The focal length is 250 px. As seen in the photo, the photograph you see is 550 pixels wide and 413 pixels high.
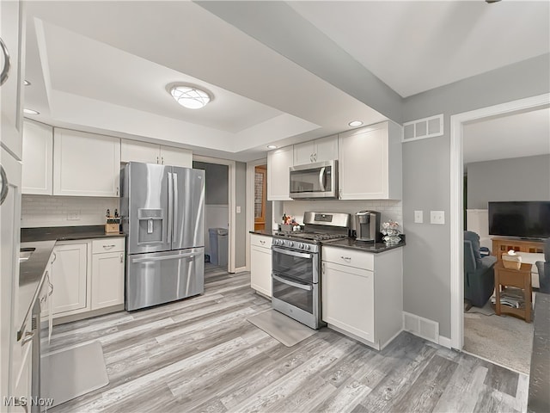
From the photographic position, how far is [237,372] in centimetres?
196

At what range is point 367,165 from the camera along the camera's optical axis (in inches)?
105

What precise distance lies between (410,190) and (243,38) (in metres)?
2.16

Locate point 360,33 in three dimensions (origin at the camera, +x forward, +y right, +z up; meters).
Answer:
(1.68, 0.58, 1.17)

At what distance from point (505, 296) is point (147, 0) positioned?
4608mm

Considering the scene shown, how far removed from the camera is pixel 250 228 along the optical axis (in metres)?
4.90

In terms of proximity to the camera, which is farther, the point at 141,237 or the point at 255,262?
the point at 255,262

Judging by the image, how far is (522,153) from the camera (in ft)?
16.4

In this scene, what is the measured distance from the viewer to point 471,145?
4.47 metres

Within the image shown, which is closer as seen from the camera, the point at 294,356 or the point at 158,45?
the point at 158,45

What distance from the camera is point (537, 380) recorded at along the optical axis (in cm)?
65

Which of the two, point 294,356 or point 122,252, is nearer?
point 294,356

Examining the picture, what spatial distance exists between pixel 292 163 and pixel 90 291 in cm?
292

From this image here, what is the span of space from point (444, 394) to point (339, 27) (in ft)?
8.54

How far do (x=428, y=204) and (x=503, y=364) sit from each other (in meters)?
1.43

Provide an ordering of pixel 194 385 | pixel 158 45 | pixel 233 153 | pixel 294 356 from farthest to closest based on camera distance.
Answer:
pixel 233 153 > pixel 294 356 > pixel 194 385 > pixel 158 45

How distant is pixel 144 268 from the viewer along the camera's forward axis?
3.09m

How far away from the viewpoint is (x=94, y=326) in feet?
8.80

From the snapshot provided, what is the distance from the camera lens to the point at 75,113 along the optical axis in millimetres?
2666

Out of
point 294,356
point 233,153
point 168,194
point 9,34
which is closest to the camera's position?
point 9,34

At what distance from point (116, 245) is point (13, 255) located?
2610mm

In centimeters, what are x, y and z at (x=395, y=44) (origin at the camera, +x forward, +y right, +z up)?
(178, 87, 116)

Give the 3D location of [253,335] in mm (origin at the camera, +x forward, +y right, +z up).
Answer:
(2516, -214, -1307)
